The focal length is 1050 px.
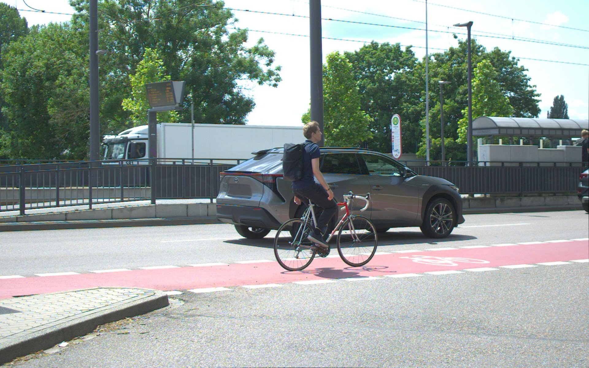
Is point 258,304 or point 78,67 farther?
point 78,67

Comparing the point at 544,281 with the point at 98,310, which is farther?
the point at 544,281

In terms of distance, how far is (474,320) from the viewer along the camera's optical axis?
993 centimetres

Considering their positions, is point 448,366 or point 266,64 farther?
point 266,64

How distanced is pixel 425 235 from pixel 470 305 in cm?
744

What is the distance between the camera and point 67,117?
68020 millimetres

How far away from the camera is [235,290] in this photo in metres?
11.7

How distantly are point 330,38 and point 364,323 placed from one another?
15869mm

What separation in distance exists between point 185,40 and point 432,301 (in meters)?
61.0

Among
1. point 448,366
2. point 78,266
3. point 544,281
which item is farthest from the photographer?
point 78,266

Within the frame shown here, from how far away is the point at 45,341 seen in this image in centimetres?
812

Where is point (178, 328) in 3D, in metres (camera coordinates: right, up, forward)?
(-1.01, -1.30, 9.29)

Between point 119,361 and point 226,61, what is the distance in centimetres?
6711

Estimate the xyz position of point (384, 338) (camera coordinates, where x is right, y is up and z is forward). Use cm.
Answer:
(77, -132, 884)

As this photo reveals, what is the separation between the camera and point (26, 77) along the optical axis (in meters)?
76.5

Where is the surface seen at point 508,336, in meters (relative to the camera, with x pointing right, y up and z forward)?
(1.88, -1.35, 9.17)

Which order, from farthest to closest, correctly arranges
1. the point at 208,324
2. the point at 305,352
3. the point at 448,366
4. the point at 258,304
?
the point at 258,304
the point at 208,324
the point at 305,352
the point at 448,366

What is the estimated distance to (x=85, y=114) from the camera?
6821 cm

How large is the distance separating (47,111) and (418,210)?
62313mm

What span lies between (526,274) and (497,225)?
29.7 ft

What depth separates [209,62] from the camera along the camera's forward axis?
71.8 m

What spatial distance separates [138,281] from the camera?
12.6 meters

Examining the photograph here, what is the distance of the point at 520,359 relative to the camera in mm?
8031
